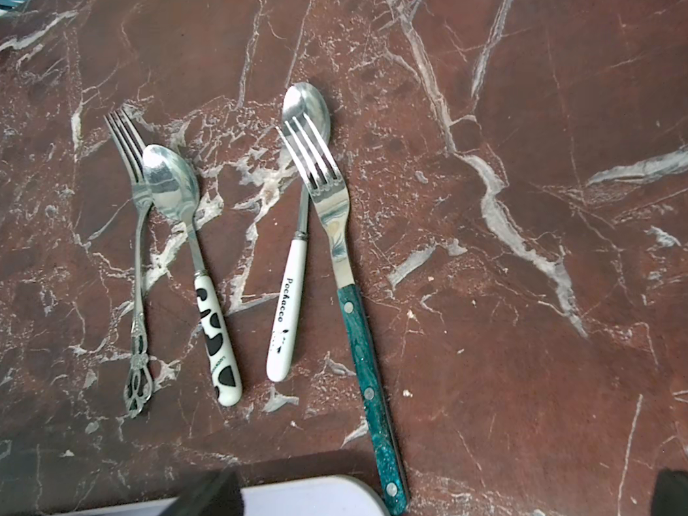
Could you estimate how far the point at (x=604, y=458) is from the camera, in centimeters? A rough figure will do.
19 cm

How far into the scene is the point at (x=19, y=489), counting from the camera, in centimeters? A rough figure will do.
39 cm

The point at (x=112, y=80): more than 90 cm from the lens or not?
no

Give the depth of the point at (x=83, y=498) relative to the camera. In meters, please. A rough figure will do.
0.36 m

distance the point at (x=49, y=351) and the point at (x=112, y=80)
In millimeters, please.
210 mm

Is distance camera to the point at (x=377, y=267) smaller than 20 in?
yes

